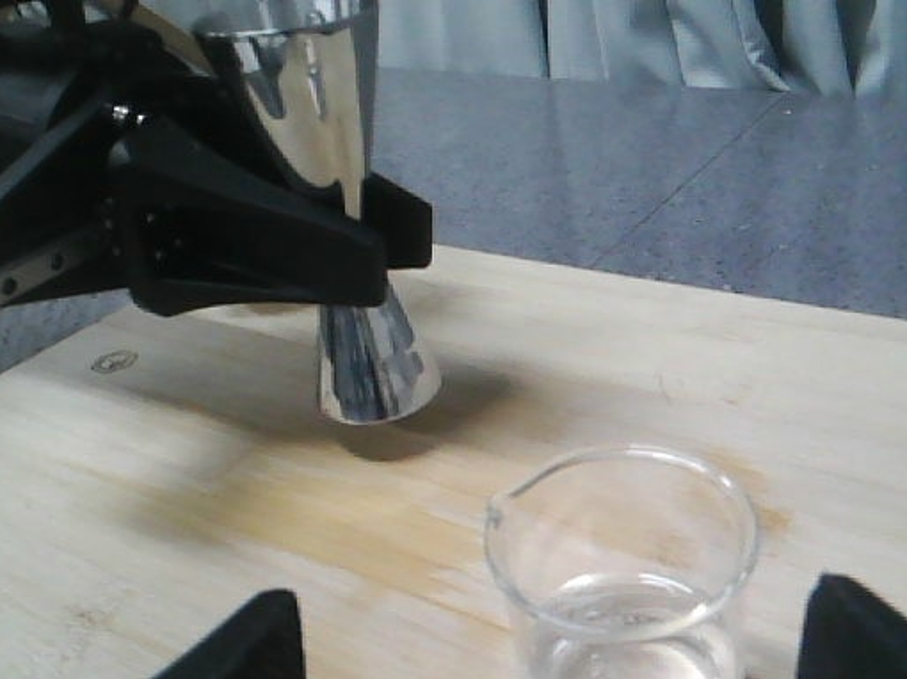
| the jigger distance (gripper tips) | 16.4 cm |
